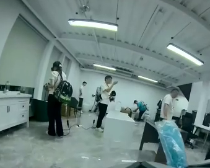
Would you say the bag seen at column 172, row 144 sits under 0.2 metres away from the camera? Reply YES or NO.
YES
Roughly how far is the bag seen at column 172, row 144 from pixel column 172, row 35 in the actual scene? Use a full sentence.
The real-world distance between the bag seen at column 172, row 144 and pixel column 172, row 35 is approximately 2.64 metres.
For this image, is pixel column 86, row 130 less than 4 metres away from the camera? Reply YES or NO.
YES
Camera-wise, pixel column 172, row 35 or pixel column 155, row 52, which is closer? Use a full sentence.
Out of pixel column 172, row 35 and pixel column 155, row 52, closest to the camera is pixel column 172, row 35.
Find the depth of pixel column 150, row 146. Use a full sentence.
In this image, the depth of pixel column 150, row 146 is roughly 1.73 metres.
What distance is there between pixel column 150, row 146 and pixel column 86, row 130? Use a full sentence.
Between pixel column 150, row 146 and pixel column 86, row 130, the distance is 1.80 metres.
